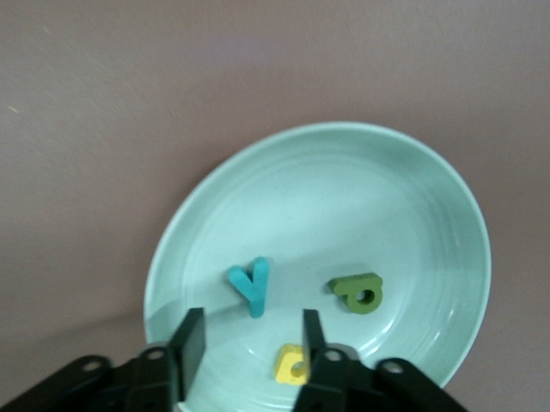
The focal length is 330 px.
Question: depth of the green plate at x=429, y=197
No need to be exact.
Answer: ~193 mm

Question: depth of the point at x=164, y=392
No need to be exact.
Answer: ~91 mm

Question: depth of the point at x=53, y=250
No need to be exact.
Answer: ~174 mm

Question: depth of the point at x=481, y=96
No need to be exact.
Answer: ~202 mm

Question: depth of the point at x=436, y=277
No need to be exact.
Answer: ~211 mm

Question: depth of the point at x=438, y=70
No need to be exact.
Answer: ~193 mm

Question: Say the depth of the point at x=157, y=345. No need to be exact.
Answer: ~124 mm

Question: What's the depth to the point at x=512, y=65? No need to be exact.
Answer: ~201 mm

